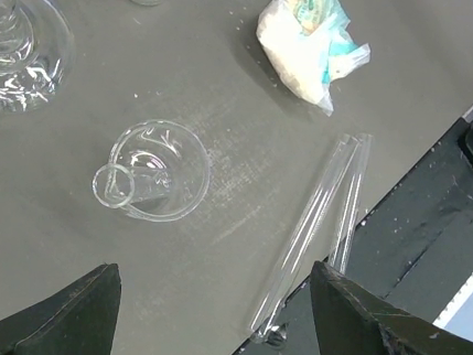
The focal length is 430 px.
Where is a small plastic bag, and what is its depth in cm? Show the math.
Pixel: (307, 42)
Edge pixels: (280, 77), (339, 3)
Apparent size = √((339 - 280)² + (77 - 3)²) = 95 px
True size ≈ 7.0 cm
Depth = focal length × true size / apparent size = 430 × 7.0 / 95 = 31.7 cm
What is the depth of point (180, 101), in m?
0.32
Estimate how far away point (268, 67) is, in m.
0.34
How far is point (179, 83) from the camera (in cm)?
31.7
